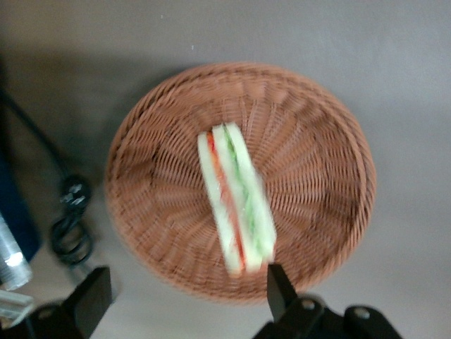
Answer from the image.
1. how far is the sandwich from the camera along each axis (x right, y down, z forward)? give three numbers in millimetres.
(6, 11, 249)
